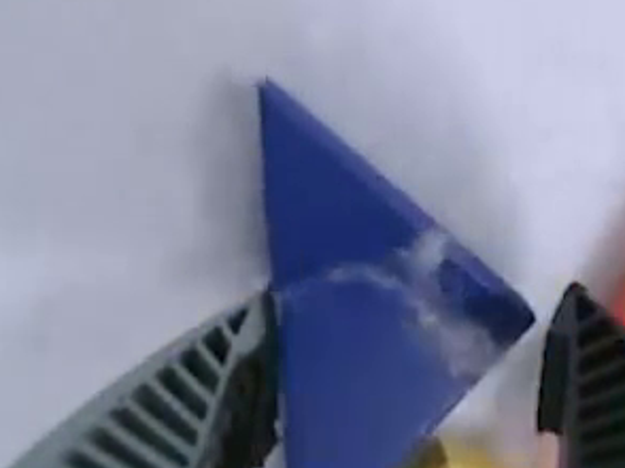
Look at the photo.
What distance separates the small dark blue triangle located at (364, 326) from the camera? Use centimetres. 12.0
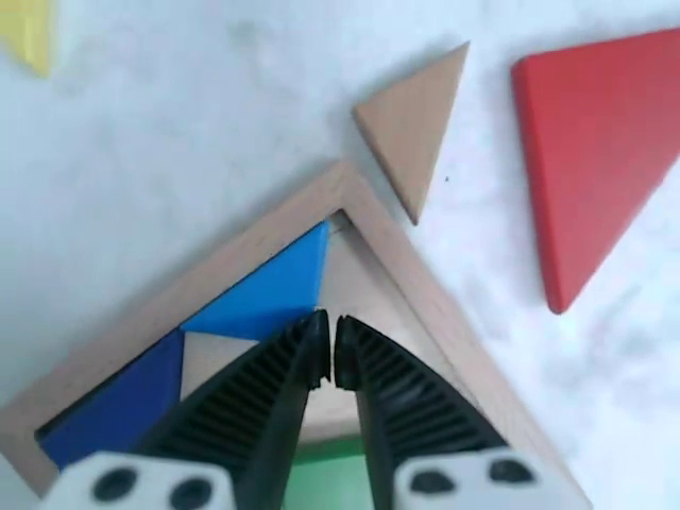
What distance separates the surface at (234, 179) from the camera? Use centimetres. 12.3
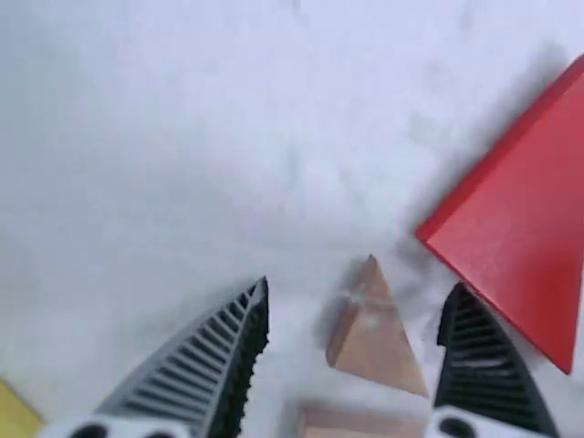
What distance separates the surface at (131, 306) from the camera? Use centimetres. 12.1
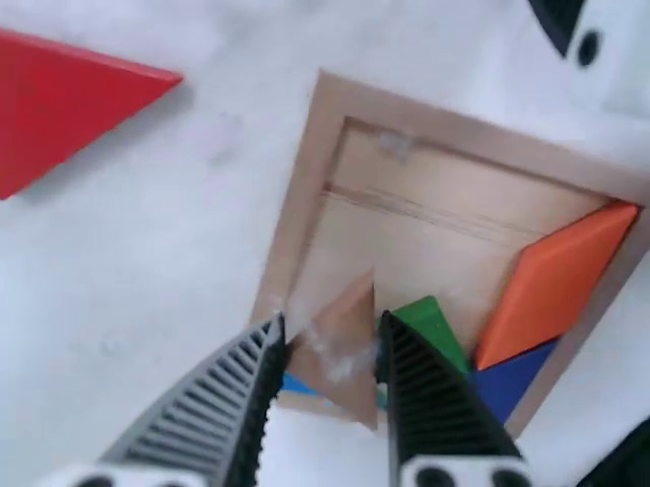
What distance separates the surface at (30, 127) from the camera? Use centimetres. 13.6
